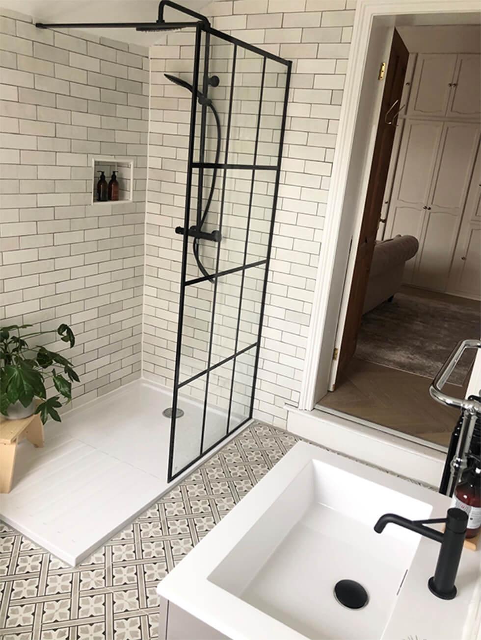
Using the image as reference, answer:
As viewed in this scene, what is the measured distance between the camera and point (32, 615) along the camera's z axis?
188 cm

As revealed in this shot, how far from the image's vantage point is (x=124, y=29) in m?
2.85

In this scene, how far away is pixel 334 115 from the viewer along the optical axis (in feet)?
8.95

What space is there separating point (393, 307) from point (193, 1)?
4.00 m

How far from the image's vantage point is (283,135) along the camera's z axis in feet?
9.50

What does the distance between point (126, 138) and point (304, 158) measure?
112cm

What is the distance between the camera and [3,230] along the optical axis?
256 cm

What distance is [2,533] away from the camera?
7.46 ft

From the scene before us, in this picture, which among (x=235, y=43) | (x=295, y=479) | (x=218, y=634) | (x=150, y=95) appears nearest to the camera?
(x=218, y=634)

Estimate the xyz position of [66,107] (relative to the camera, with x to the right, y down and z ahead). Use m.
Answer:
(-0.92, -1.13, 2.72)

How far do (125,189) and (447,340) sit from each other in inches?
131

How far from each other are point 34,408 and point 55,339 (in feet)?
1.59

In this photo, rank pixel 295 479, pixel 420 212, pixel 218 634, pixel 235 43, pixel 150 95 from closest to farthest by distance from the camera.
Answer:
1. pixel 218 634
2. pixel 295 479
3. pixel 235 43
4. pixel 150 95
5. pixel 420 212

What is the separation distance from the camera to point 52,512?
2393mm

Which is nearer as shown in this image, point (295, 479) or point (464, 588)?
point (464, 588)

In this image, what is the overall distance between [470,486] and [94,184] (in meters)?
2.64

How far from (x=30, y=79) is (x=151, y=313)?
1.65 meters

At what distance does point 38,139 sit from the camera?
2.61 m

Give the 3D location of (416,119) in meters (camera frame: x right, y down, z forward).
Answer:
(2.19, -2.49, 6.34)

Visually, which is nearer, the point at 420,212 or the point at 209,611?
the point at 209,611

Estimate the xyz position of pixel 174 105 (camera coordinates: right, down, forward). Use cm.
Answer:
(-41, -134, 318)

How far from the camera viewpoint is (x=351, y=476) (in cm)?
153

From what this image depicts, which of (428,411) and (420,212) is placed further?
(420,212)
